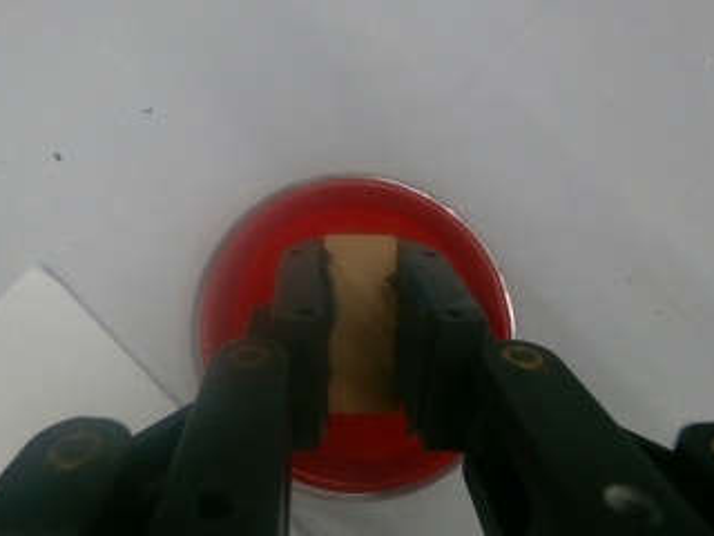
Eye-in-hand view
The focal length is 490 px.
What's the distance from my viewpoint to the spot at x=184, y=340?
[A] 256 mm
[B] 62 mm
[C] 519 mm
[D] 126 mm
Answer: D
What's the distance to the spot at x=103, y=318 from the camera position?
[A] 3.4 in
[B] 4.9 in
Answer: B
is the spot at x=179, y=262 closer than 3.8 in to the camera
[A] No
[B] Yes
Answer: A
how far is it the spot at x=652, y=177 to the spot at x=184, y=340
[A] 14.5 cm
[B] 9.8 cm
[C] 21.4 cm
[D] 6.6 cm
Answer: A
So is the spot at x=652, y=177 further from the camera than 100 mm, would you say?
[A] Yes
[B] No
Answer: A
